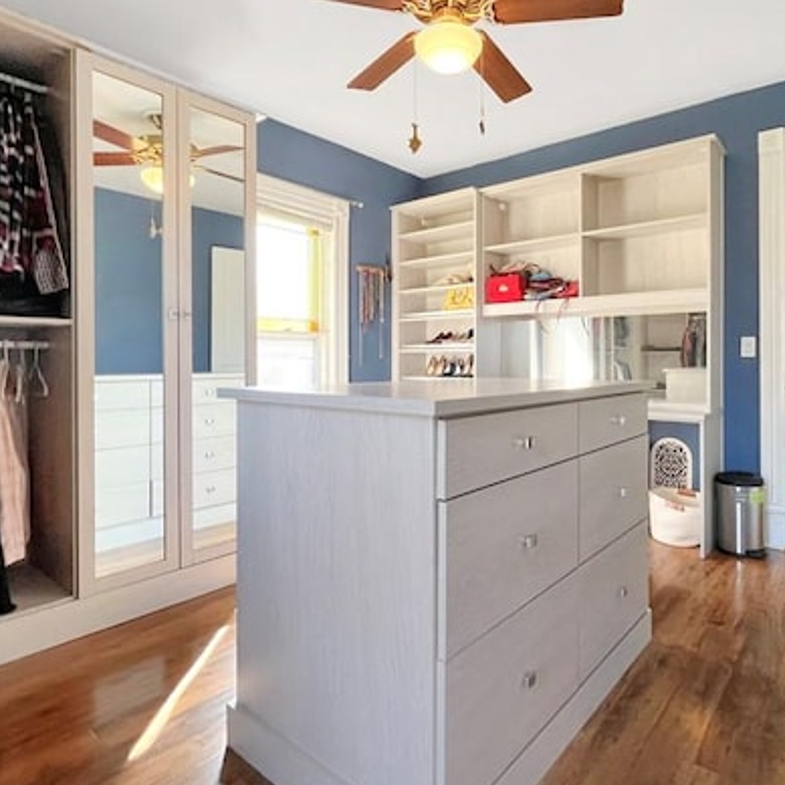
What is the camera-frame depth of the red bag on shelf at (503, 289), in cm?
376.0
